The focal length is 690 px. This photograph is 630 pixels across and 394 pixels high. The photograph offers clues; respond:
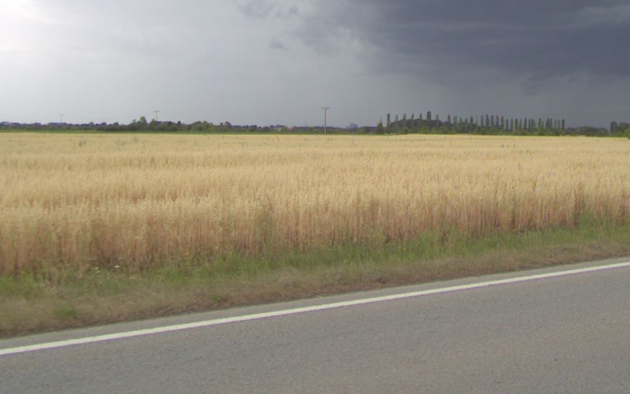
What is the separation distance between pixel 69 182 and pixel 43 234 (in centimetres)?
191

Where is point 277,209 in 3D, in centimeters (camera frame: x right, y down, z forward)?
(-46, 13, 854)

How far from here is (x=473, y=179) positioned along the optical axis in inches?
445

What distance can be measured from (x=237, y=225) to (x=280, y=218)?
0.80m

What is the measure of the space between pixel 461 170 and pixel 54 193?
6751 mm

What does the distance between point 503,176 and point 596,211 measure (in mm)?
1723

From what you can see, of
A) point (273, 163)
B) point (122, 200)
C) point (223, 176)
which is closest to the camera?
point (122, 200)

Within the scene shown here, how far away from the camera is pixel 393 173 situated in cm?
1143

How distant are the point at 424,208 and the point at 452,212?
41 centimetres

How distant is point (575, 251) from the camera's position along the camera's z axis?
870cm

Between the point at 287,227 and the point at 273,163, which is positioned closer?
the point at 287,227

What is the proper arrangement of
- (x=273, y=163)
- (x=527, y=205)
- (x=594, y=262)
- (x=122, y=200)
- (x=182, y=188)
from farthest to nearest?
(x=273, y=163) > (x=527, y=205) > (x=182, y=188) > (x=122, y=200) > (x=594, y=262)

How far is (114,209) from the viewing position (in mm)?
7335

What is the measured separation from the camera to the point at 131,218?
7611mm

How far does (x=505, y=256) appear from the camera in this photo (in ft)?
26.7

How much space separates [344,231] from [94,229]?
319 cm

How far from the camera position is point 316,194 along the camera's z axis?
883 centimetres

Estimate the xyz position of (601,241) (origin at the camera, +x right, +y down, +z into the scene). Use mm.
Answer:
(3788, 564, 9203)

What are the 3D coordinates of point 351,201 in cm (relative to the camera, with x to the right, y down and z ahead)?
(49, 5, 919)

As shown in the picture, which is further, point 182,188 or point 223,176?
point 223,176

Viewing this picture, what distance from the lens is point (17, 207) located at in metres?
7.23

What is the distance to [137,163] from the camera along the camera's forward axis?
1240cm

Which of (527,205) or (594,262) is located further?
(527,205)
